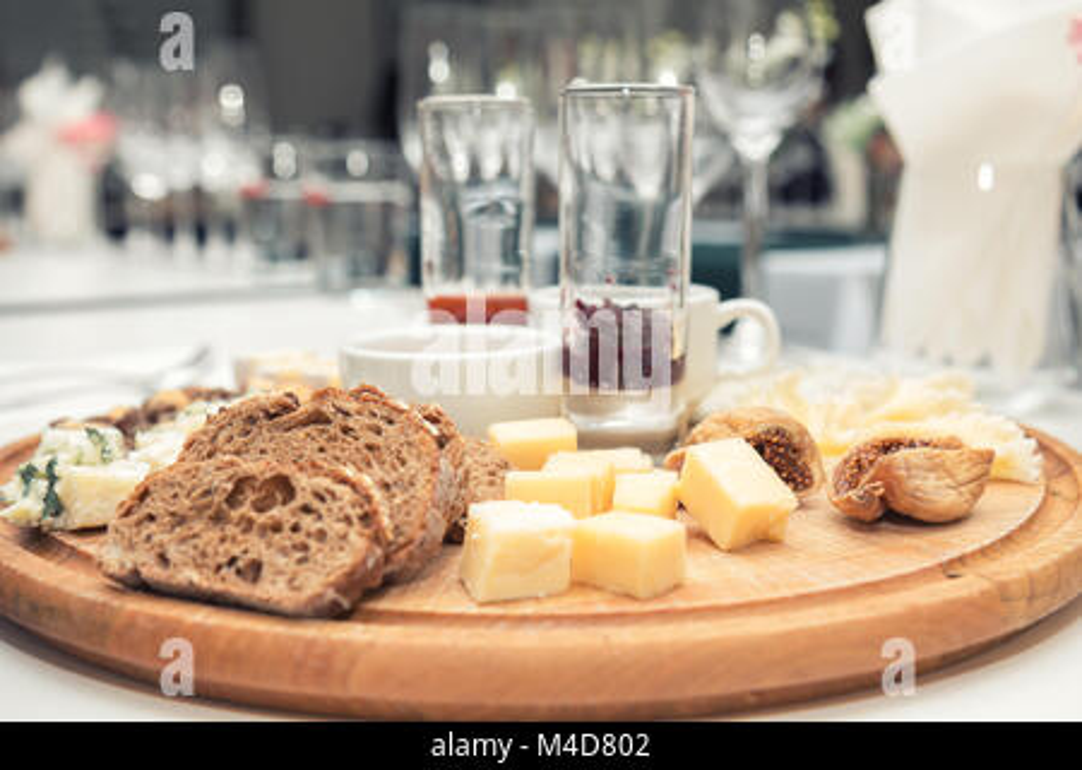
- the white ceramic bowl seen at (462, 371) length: 6.7 cm
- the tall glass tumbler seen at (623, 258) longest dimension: 10.8 cm
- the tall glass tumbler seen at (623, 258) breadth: 3.8 cm
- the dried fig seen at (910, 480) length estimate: 4.2 cm
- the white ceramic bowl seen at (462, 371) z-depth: 51.5 cm
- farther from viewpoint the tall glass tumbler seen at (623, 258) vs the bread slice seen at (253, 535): the tall glass tumbler
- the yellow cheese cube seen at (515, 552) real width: 2.7 cm
